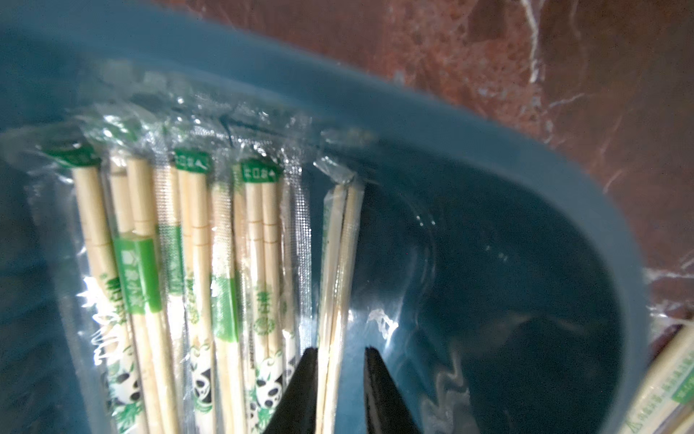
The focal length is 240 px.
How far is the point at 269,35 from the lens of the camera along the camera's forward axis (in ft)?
0.272

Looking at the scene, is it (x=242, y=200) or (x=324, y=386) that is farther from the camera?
(x=324, y=386)

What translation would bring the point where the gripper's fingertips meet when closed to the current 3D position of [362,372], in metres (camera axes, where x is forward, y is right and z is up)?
(0.027, 0.011, -0.022)

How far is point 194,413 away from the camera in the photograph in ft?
0.349

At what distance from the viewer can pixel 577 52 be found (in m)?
0.092

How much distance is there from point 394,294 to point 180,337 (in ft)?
0.297

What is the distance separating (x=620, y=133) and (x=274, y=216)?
0.479ft

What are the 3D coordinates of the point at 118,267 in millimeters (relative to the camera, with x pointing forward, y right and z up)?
(86, -78, -16)

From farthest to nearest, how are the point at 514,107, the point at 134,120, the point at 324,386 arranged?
the point at 324,386, the point at 514,107, the point at 134,120

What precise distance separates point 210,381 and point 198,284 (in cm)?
4.1

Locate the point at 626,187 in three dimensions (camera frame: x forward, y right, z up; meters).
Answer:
(0.109, 0.129, 0.013)

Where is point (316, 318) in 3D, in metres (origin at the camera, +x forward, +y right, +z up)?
(0.107, -0.010, -0.041)

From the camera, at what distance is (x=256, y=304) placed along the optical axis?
0.302 ft

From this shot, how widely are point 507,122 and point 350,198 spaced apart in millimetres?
69

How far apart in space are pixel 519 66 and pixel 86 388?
8.33 inches

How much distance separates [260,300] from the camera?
0.300 feet

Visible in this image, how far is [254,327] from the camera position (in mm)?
95

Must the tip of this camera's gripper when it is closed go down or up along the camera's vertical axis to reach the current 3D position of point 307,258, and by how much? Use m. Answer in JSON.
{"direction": "up", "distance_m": 0.035}

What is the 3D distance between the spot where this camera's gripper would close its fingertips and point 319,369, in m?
0.026

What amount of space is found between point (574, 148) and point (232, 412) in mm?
180

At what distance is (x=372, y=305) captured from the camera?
11.2 cm

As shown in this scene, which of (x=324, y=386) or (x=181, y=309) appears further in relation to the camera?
(x=324, y=386)

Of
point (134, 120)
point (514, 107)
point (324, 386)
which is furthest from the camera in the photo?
point (324, 386)

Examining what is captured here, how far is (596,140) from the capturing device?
0.335 ft

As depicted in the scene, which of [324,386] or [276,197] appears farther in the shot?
[324,386]

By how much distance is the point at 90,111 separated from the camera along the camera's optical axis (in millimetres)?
70

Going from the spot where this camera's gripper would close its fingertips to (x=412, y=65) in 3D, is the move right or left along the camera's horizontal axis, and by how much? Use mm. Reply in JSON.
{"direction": "right", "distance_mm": 26}
